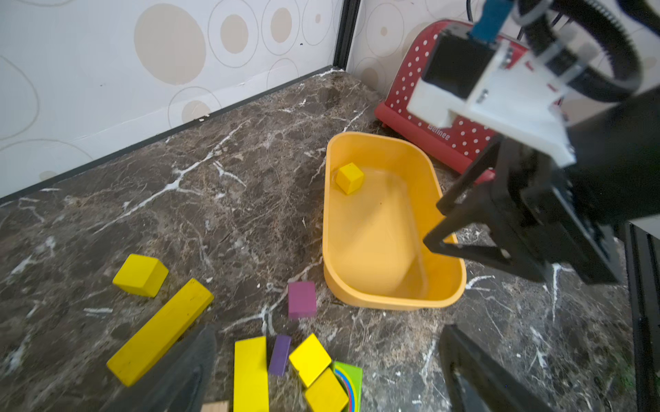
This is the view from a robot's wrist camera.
Q: With y pointing up, when moving the mouse from the yellow cube at column 143, row 272 to the purple block at column 283, row 342, is the vertical offset negative or positive?
A: Negative
Q: If objects in the photo were listed from top to bottom, which of the yellow cube at column 143, row 272 or the purple block at column 283, row 342 would come later?
A: The purple block
Q: Which side of the yellow cube at column 143, row 272 is the midpoint between the yellow cube at column 143, row 272 and the purple block at column 283, row 342, left or right?
A: Right
Q: As a shutter curtain closes across the frame starting from the right, which is hidden last, the yellow cube at column 143, row 272 or the purple block at column 283, row 342?
A: The yellow cube
